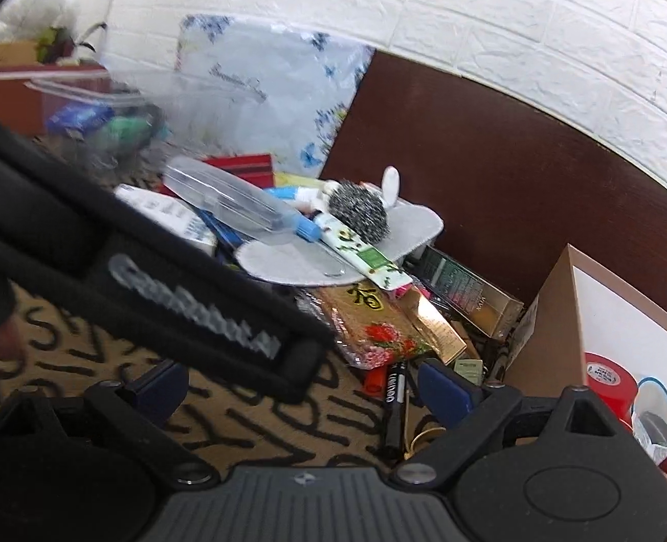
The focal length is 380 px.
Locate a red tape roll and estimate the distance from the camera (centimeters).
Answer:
(608, 383), 22.1 centimeters

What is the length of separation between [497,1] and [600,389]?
17.29 inches

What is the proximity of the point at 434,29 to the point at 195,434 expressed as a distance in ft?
1.660

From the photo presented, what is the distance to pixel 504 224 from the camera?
393 millimetres

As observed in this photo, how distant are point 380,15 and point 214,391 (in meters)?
0.506

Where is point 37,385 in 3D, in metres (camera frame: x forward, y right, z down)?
(0.161, -0.167, 0.065)

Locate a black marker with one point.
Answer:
[394,398]

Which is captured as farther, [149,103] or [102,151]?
[149,103]

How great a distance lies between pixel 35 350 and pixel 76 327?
0.036 metres

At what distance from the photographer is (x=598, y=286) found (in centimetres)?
30.4

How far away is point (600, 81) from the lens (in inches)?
12.48

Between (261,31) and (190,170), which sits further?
(261,31)

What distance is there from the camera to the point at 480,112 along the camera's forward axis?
0.380 metres

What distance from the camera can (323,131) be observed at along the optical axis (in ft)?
1.641

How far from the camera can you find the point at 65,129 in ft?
1.216

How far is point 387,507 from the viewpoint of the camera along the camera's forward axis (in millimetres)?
49

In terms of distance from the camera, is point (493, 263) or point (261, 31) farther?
point (261, 31)

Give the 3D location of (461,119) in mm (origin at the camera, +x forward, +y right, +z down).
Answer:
(396, 148, -172)

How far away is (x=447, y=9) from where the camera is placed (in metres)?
0.393
